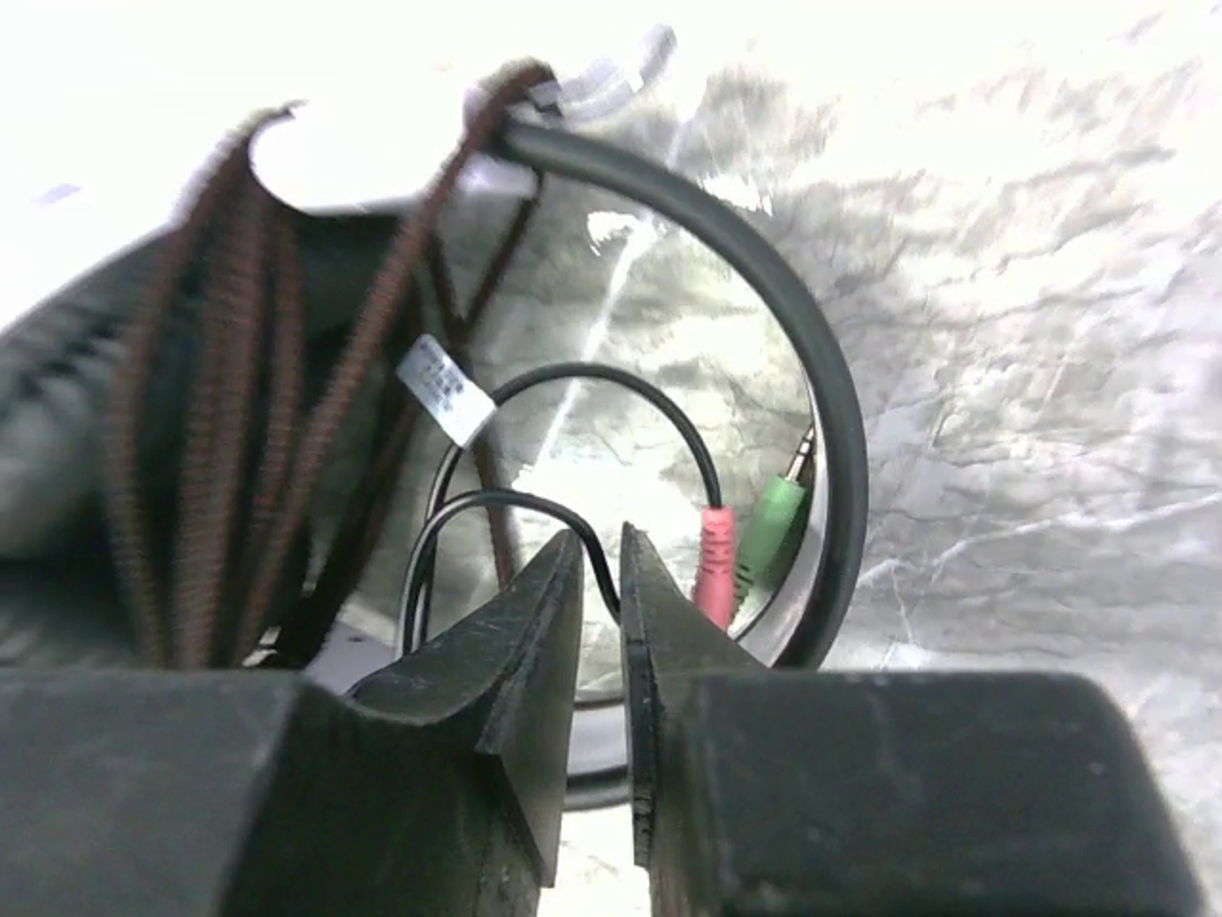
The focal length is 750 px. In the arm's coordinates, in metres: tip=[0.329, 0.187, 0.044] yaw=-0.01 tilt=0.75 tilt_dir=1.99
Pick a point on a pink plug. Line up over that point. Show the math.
Pink plug: at (715, 577)
Where the gripper would land: (658, 502)
Offset right in the image ≈ 0.019 m
Offset up in the image ≈ -0.011 m
Image right, in the arm's axes = (cos(yaw), sin(yaw)) = (cos(-0.01), sin(-0.01)) = (1.000, -0.010)
Image up, in the arm's axes = (-sin(yaw), cos(yaw)) = (0.010, 1.000)
Move = offset right × image right + offset up × image up = 0.019 × (1.000, -0.010) + (-0.011) × (0.010, 1.000) = (0.019, -0.011) m
Target = tip + move = (0.329, 0.187) + (0.019, -0.011) = (0.348, 0.176) m
Distance to move = √(0.019² + (-0.011)²) = 0.022 m
Already lined up (within 0.02 m)? 0.022 ≥ 0.02, so no
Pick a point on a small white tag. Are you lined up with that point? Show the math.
Small white tag: at (461, 405)
Where the gripper would land: (658, 502)
Offset right in the image ≈ -0.040 m
Offset up in the image ≈ 0.024 m
Image right, in the arm's axes = (cos(yaw), sin(yaw)) = (cos(-0.01), sin(-0.01)) = (1.000, -0.010)
Image up, in the arm's axes = (-sin(yaw), cos(yaw)) = (0.010, 1.000)
Move = offset right × image right + offset up × image up = -0.040 × (1.000, -0.010) + 0.024 × (0.010, 1.000) = (-0.040, 0.024) m
Target = tip + move = (0.329, 0.187) + (-0.040, 0.024) = (0.289, 0.211) m
Distance to move = √((-0.040)² + 0.024²) = 0.047 m
Lined up (within 0.02 m)? 0.047 ≥ 0.02, so no
